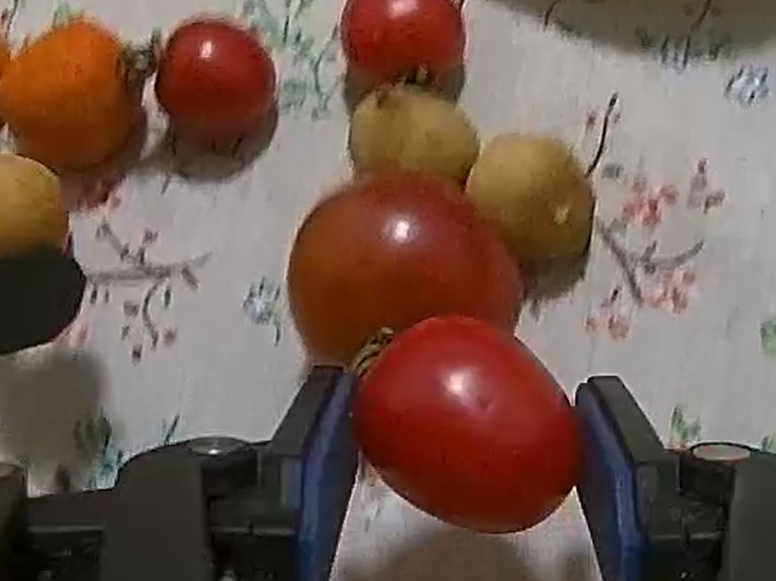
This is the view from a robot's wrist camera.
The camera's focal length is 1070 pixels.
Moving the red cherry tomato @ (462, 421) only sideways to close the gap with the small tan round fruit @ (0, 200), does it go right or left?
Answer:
Left
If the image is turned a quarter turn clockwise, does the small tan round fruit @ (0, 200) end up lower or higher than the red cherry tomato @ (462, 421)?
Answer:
Higher
